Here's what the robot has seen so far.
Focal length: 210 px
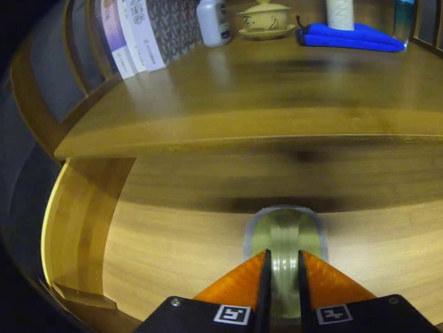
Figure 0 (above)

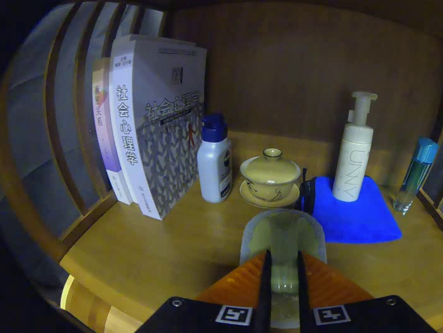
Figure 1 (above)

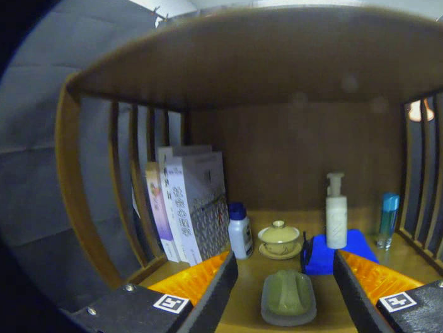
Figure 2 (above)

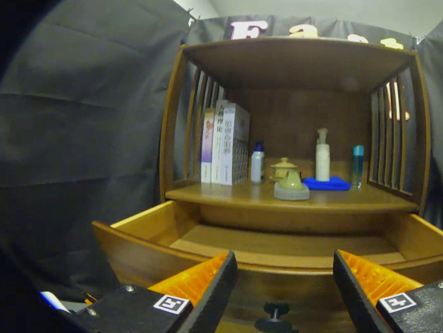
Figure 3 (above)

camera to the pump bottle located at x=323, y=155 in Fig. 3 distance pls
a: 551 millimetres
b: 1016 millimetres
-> a
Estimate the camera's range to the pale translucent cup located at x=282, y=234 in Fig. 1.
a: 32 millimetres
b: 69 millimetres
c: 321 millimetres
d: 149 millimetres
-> d
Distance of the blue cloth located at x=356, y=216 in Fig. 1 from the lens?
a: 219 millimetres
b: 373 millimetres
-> a
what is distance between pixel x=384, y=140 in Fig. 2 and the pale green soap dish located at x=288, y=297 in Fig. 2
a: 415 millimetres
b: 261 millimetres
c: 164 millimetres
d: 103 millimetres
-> a
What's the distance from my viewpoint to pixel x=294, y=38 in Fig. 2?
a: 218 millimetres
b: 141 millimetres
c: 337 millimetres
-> b
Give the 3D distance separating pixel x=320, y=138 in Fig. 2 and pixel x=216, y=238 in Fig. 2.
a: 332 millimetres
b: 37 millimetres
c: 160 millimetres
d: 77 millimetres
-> a
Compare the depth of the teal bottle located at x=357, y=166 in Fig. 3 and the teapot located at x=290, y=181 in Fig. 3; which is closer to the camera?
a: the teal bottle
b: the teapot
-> b
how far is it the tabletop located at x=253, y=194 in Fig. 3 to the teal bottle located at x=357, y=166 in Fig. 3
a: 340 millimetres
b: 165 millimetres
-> a
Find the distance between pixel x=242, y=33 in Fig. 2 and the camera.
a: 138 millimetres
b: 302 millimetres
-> a
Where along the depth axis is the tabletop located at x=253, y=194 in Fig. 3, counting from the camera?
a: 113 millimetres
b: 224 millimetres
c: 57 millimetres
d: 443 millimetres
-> d
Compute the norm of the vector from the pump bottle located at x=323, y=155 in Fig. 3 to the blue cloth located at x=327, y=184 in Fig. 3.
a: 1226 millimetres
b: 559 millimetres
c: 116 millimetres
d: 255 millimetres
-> c
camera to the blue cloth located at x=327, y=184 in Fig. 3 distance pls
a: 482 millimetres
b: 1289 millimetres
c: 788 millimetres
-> a
